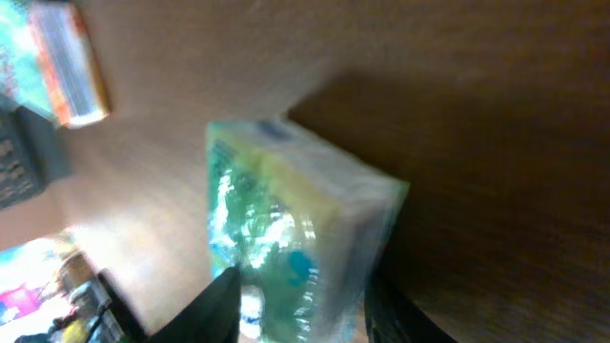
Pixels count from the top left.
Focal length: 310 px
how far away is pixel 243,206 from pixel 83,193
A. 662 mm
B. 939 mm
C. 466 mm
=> C. 466 mm
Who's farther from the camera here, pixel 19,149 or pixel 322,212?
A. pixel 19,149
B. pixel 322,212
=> A. pixel 19,149
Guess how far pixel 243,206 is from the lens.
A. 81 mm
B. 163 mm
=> A. 81 mm
